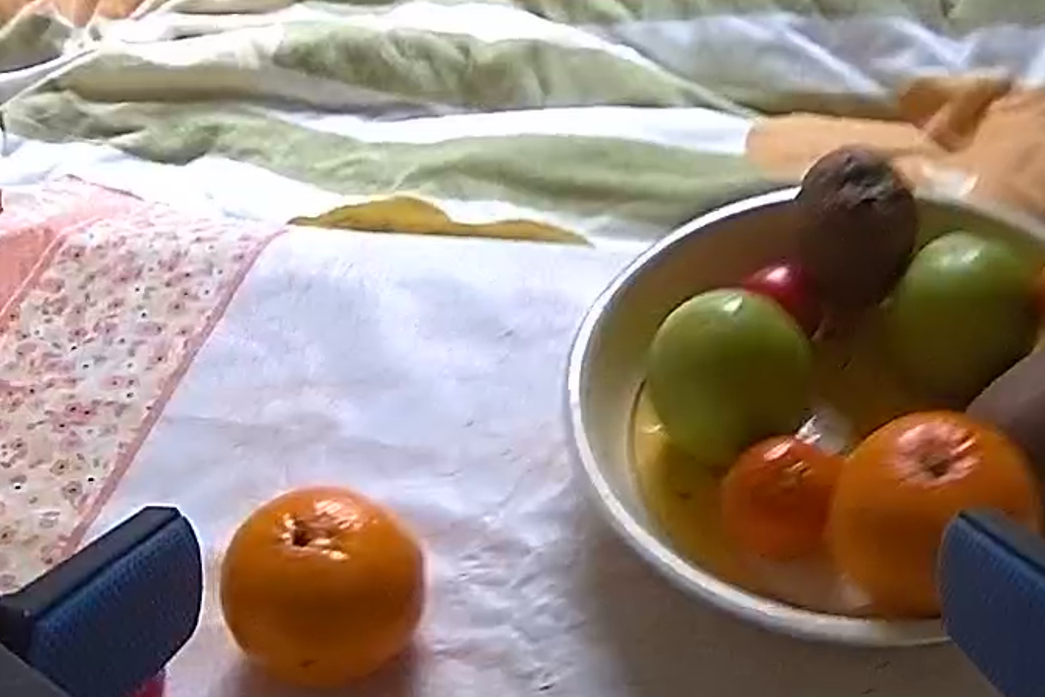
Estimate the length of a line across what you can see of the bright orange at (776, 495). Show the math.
True size ≈ 3.6 cm
Opposite edges: (761, 557), (791, 436)
Size in pixels = sqrt((791 - 761)^2 + (557 - 436)^2) = 125 px
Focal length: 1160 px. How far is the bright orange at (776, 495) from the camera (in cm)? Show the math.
Depth = focal length * true size / size in pixels = 1160 * 3.6 / 125 = 33.4 cm
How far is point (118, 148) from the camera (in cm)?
95.5
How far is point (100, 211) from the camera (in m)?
0.562
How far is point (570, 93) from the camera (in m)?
0.900
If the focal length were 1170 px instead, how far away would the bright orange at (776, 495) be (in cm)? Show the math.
Depth = focal length * true size / size in pixels = 1170 * 3.6 / 125 = 33.7 cm
